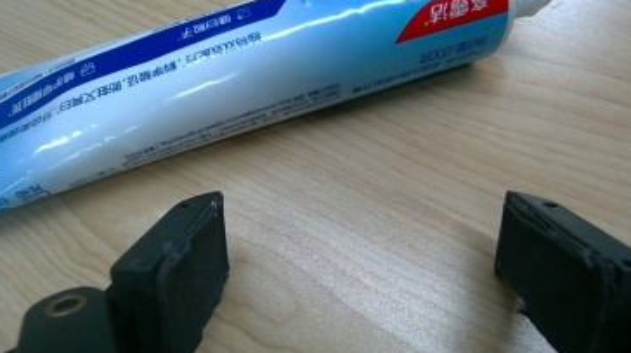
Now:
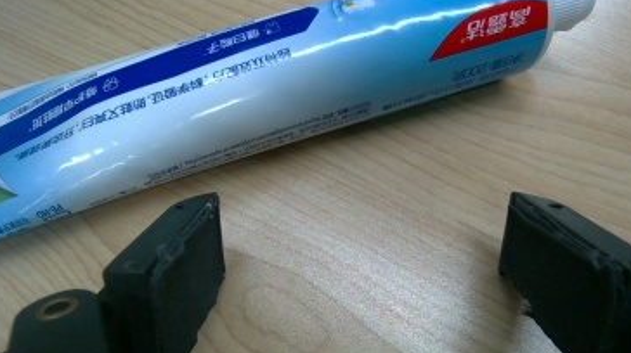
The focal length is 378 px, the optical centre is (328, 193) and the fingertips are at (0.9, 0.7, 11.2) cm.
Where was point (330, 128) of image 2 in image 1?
[302, 111]
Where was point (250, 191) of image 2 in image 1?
[226, 172]
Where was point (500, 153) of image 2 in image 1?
[468, 133]
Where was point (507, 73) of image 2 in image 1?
[473, 56]
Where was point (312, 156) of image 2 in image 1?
[286, 139]
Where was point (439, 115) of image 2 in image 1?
[409, 98]
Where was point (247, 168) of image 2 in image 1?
[222, 151]
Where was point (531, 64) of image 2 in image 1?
[496, 48]
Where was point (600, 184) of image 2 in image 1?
[562, 160]
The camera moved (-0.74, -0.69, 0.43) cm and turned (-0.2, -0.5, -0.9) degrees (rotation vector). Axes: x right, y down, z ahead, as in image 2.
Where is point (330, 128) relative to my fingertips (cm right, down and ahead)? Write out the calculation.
Match in image 1: (302, 111)
Lens distortion: small
Without the rotation = (302, 111) rotated by (0.2, 0.5, 0.9) degrees = (307, 109)
Shift in x = 307 − 330 = -23 px
Pixels from centre = 307 − 328 = -21 px
Depth = (focal length × move right − pixels from centre × move ahead) ÷ shift = (378 × (-0.74) − (-21) × 0.43) ÷ (-23) = (-279.72 − (-9.03)) ÷ (-23) = -270.69 ÷ (-23) = 11.8 cm
Right of the camera = (x − centre x) × depth ÷ focal length = (330 − 328) × 11.8 ÷ 378 = 0.1 cm
Down from the camera = (y − centre y) × depth ÷ focal length = (128 − 193) × 11.8 ÷ 378 = -2.0 cm
Offset = (right, down, depth) − fingertips = (0.1, -2.0, 11.8) − (0.9, 0.7, 11.2) = (-0.8, -2.7, 0.6) cm
Is that point where the fingertips would close? no
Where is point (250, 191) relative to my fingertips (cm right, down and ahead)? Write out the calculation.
Match in image 1: (226, 172)
Lens distortion: small
Without the rotation = (226, 172) rotated by (0.2, 0.5, 0.9) degrees = (230, 169)
Shift in y = 169 − 191 = -22 px
Pixels from centre = 169 − 193 = -24 px
Depth = (focal length × move down − pixels from centre × move ahead) ÷ shift = (378 × (-0.69) − (-24) × 0.43) ÷ (-22) = (-260.82 − (-10.32)) ÷ (-22) = -250.5 ÷ (-22) = 11.4 cm
Right of the camera = (x − centre x) × depth ÷ focal length = (250 − 328) × 11.4 ÷ 378 = -2.4 cm
Down from the camera = (y − centre y) × depth ÷ focal length = (191 − 193) × 11.4 ÷ 378 = -0.1 cm
Offset = (right, down, depth) − fingertips = (-2.4, -0.1, 11.4) − (0.9, 0.7, 11.2) = (-3.3, -0.8, 0.2) cm
Is that point where the fingertips would close? maybe
